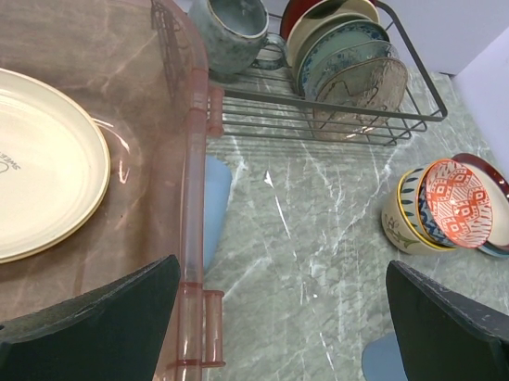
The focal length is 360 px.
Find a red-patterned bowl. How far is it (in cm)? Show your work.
Location: (458, 199)
Opposite edges: (438, 161), (480, 244)
Span in pixels = sqrt((480 - 438)^2 + (244 - 161)^2) = 93 px
Actual span: about 11.9 cm
Depth = focal length * actual span / span in pixels = 360 * 11.9 / 93 = 46.1 cm
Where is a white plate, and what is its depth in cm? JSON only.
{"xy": [54, 153], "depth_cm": 34.4}
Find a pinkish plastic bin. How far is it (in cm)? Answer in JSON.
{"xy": [126, 57], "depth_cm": 45.6}
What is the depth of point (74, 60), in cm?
42.0
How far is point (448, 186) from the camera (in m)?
0.506
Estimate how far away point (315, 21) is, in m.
0.499
